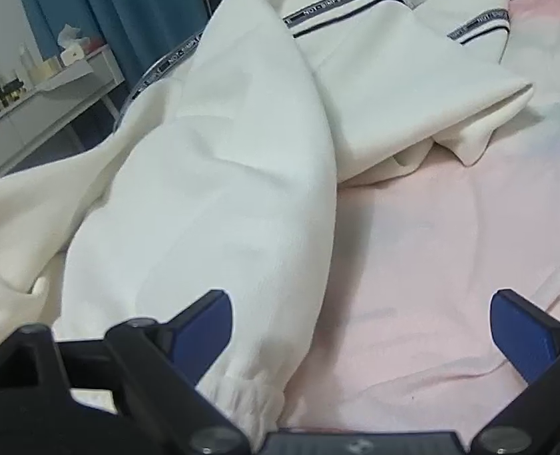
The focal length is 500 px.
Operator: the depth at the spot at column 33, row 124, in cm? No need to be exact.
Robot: 147 cm
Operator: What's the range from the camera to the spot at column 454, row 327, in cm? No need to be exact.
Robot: 21 cm
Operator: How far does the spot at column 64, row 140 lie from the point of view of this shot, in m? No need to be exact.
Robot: 2.03 m
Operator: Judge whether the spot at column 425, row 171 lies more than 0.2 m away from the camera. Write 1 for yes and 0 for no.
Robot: 1
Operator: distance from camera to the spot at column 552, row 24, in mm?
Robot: 413 mm
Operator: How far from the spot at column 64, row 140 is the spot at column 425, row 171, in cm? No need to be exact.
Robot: 204 cm
